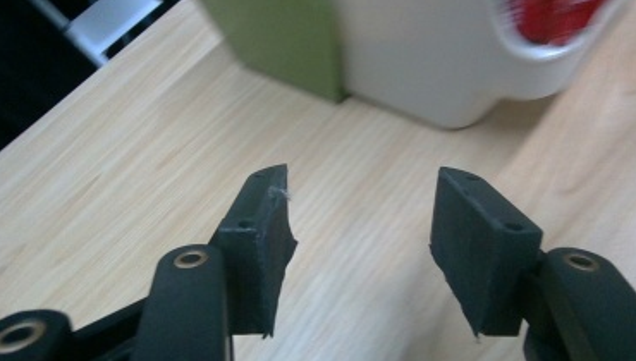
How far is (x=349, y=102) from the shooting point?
227mm

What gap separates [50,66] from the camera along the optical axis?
1.66 m

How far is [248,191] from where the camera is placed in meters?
0.09

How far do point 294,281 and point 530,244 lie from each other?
0.391ft

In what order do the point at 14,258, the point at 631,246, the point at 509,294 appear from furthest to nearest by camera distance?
1. the point at 14,258
2. the point at 631,246
3. the point at 509,294

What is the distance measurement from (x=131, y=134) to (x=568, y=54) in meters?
0.31

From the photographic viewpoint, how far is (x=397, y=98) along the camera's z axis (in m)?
0.19

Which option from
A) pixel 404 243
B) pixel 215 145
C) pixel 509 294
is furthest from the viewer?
pixel 215 145

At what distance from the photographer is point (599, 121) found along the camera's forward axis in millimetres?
155

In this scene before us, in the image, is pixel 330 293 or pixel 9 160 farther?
pixel 9 160

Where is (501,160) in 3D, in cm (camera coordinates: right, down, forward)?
(8.2, -0.9, 16.3)

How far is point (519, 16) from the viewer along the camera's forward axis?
0.370 ft

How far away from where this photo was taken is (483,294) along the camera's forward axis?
7.6cm

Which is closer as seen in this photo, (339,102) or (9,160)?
(339,102)

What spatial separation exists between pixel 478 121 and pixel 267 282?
0.14 metres

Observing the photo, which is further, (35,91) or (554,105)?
(35,91)

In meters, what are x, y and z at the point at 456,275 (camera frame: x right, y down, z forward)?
(0.034, 0.024, 0.091)

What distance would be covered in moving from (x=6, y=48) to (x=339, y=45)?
192.3 centimetres

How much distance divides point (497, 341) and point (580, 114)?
0.11 metres

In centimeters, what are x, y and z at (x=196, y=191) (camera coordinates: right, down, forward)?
(-7.6, 0.7, 23.8)

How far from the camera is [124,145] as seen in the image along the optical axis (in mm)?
313

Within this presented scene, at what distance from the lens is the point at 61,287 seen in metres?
0.24

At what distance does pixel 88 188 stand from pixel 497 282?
310 mm
